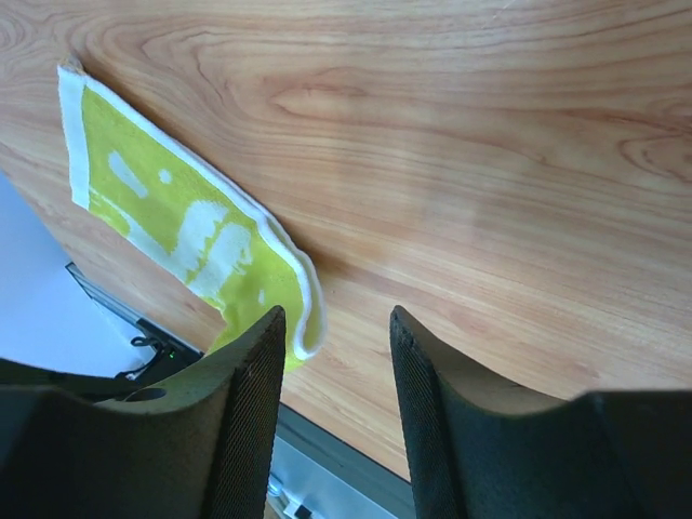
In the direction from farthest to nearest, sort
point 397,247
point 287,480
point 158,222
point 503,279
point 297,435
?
1. point 287,480
2. point 297,435
3. point 158,222
4. point 397,247
5. point 503,279

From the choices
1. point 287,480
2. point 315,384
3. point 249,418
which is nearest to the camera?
point 249,418

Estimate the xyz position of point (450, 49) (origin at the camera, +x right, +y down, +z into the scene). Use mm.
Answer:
(31, -59, 118)

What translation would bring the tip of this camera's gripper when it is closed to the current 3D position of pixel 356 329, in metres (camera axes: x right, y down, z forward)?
(0.010, 0.023, 0.108)

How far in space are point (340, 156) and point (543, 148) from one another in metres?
0.078

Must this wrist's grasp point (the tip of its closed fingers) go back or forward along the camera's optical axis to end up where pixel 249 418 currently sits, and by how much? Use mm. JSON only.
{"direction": "back", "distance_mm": 64}

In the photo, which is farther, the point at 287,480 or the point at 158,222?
the point at 287,480

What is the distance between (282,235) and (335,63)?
0.103 metres

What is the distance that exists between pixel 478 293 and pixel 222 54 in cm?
14.5

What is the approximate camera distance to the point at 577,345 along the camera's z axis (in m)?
0.160

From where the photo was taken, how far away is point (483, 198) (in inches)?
5.64

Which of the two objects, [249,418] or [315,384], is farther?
[315,384]

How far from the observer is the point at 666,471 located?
0.030 metres

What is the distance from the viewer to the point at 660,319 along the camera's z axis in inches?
5.25

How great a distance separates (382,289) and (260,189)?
82 mm

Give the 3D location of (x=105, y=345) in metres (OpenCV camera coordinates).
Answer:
(-0.465, 0.173, 0.819)

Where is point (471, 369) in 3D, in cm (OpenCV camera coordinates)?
(2.7, 2.3, 8.8)

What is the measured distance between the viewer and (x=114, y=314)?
0.712 meters

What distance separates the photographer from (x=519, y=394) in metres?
0.072

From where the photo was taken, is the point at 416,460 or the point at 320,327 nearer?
the point at 416,460

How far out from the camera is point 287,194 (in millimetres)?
208

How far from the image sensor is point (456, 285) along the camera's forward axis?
179 millimetres

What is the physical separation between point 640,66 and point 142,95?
22.7cm

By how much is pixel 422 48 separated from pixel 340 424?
1.148ft

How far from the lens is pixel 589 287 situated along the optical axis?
141 millimetres

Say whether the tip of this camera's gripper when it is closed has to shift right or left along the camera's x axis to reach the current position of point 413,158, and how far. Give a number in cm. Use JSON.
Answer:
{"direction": "right", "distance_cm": 2.7}

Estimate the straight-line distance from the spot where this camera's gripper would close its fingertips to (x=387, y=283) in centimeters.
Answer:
6.3
